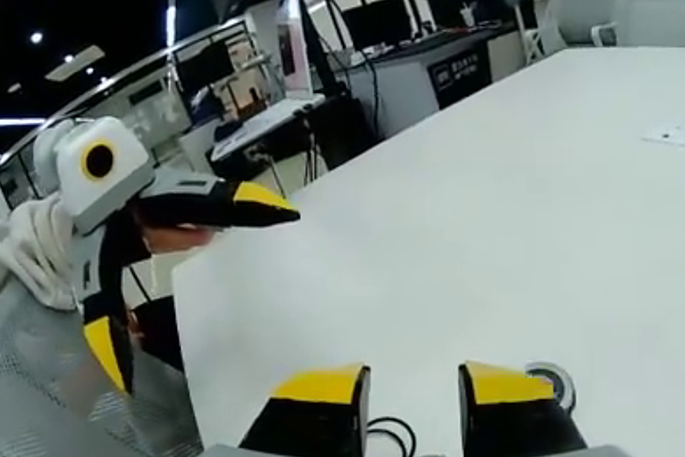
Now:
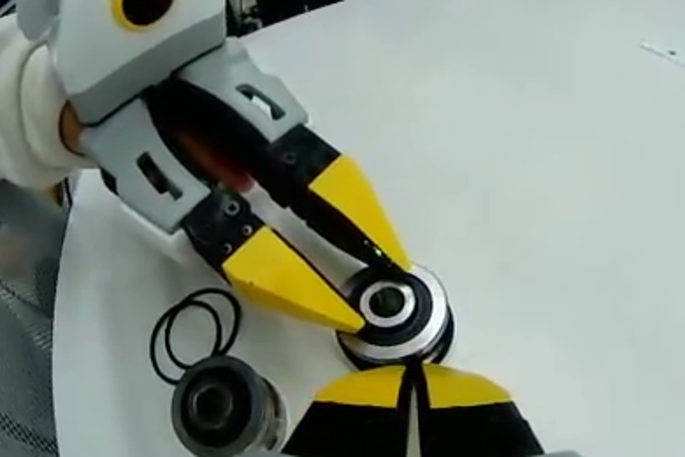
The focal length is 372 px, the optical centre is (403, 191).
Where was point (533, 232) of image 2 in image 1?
[598, 325]
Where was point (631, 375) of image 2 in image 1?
[681, 391]
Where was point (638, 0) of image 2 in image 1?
[624, 83]
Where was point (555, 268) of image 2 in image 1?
[618, 343]
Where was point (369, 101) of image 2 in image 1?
[447, 251]
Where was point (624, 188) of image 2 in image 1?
[651, 275]
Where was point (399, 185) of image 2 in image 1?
[499, 316]
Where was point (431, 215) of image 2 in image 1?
[528, 332]
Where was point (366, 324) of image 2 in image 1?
hidden
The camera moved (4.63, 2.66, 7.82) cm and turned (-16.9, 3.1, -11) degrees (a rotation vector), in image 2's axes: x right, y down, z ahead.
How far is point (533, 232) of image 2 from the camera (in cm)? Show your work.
In image 1: (598, 325)
Lens distortion: too large to triangulate
Depth ≈ 16.2 cm
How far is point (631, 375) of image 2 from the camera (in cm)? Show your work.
In image 1: (681, 391)
Lens distortion: too large to triangulate
Depth ≈ 10.4 cm
